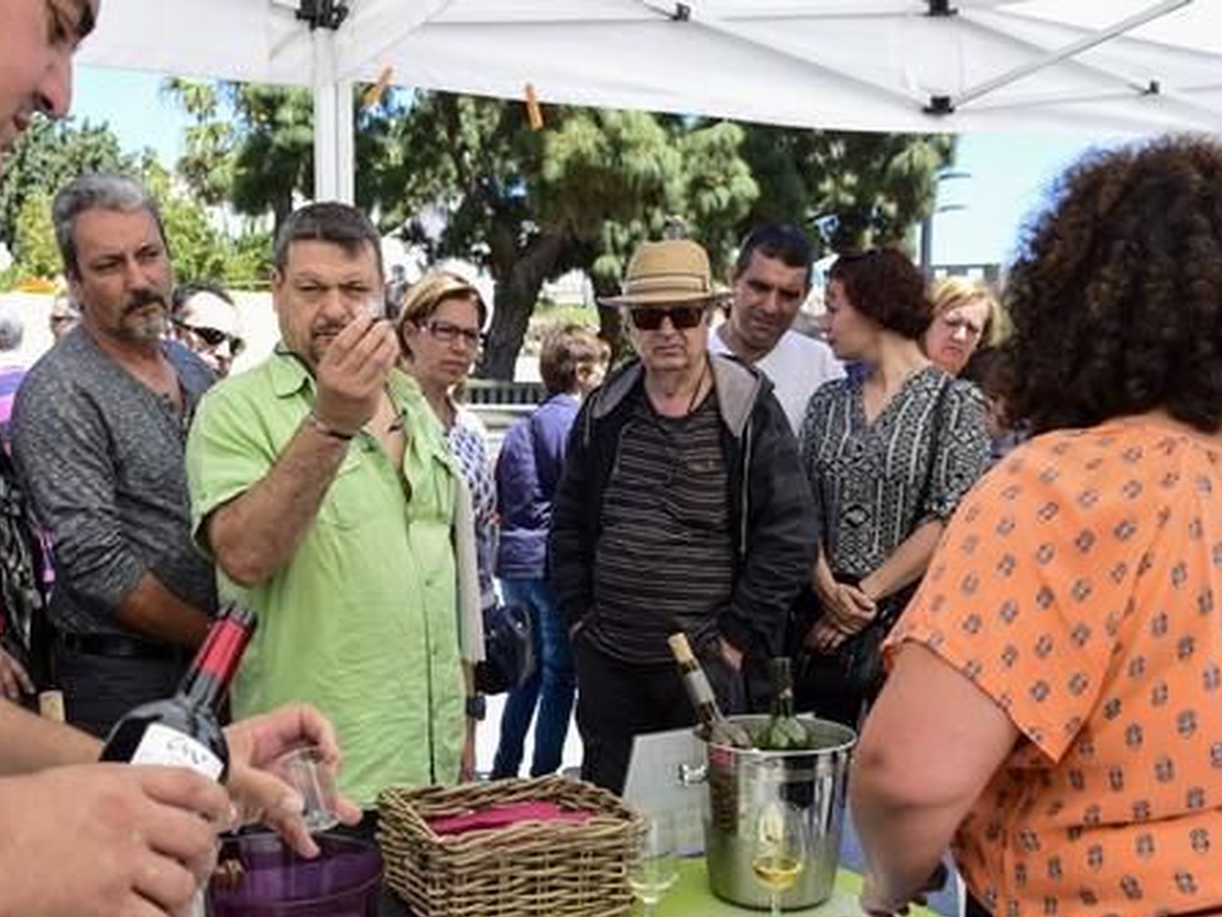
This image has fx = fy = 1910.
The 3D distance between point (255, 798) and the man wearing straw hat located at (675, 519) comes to one hundred eighty-three centimetres.
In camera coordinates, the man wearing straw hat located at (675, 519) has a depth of three hundred thirty-eight centimetres.
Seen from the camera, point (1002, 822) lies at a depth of one hundred eighty centimetres.
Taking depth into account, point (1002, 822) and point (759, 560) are one hundred fifty-seven centimetres apart.
